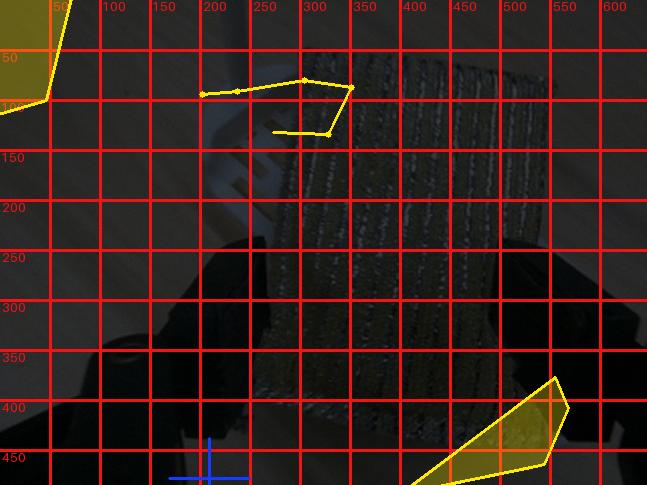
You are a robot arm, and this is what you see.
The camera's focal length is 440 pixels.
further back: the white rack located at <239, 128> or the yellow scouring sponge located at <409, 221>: white rack
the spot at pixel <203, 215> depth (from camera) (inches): 6.7
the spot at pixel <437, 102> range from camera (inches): 5.4
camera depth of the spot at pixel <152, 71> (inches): 7.6
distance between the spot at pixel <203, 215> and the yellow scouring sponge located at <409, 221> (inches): 3.2
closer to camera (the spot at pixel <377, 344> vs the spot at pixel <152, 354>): spot at pixel <152, 354>
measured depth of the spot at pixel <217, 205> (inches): 6.3
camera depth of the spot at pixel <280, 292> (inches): 4.8
